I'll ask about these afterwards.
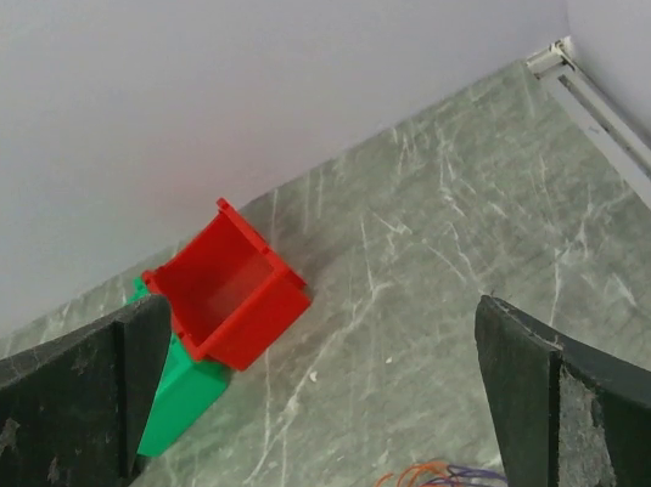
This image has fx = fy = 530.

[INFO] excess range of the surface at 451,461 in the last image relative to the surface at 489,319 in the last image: 0.29 m
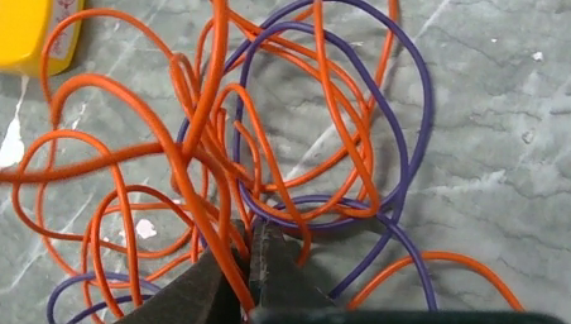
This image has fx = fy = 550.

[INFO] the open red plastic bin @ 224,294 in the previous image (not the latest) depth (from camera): 0.61 m
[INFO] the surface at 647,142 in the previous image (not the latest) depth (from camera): 0.51 m
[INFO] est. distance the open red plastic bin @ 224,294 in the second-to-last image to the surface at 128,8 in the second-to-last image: 0.31 m
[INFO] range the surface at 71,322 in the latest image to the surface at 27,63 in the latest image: 0.09 m
